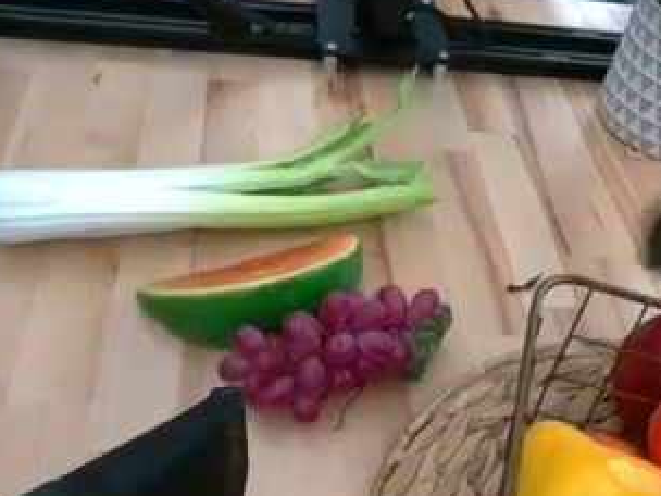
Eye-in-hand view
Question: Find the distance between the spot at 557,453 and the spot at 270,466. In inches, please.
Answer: They're about 6.8 in apart.

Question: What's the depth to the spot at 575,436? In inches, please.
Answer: Maybe 11.2 in.

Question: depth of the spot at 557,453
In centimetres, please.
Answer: Depth: 27.4 cm.

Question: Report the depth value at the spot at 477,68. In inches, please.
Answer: Depth: 28.0 in.

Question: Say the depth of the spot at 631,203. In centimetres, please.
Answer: Roughly 58.8 cm from the viewpoint.

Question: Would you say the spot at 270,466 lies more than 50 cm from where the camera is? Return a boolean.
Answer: False

